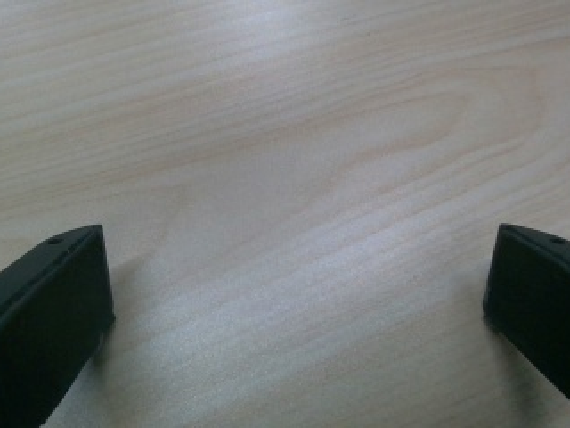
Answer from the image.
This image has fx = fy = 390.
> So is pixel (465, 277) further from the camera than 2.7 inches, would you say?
yes
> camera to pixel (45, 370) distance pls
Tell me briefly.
Looks like 2.5 inches.
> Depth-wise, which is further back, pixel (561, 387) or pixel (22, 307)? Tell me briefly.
pixel (561, 387)
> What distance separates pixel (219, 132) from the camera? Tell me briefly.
5.7 inches, roughly.
